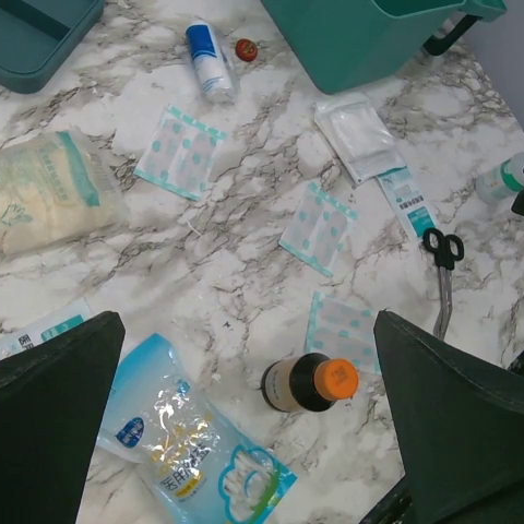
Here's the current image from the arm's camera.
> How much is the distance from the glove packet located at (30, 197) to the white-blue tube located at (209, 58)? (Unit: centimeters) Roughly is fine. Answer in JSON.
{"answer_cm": 23}
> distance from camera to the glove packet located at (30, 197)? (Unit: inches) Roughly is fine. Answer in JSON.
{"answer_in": 13}
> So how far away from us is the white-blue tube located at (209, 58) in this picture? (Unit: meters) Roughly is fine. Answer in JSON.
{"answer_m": 0.44}
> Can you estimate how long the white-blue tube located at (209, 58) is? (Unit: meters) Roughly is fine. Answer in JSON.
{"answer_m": 0.09}
